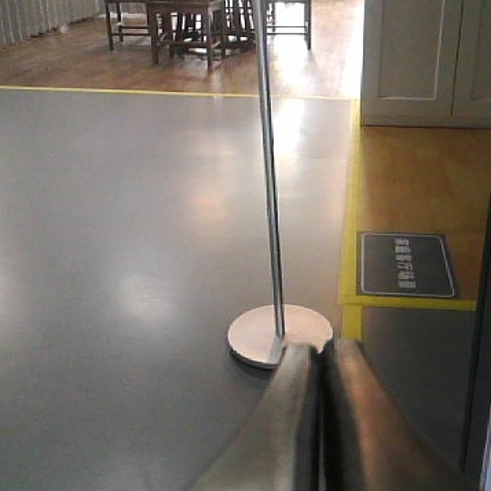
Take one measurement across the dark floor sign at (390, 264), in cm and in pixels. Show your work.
Real size ≈ 29.2 cm
Opposite edges: (358, 263), (450, 266)
Apparent size = √((450 − 358)² + (266 − 263)²) = 92 px
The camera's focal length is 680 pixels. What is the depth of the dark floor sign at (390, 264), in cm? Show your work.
Depth = focal length × real size ÷ apparent size = 680 × 29.2 ÷ 92 = 215.8 cm
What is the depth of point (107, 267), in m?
2.145
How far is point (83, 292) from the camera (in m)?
2.004
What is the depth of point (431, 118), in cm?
378.7
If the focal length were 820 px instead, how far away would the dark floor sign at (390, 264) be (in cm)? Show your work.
Depth = focal length × real size ÷ apparent size = 820 × 29.2 ÷ 92 = 260.3 cm
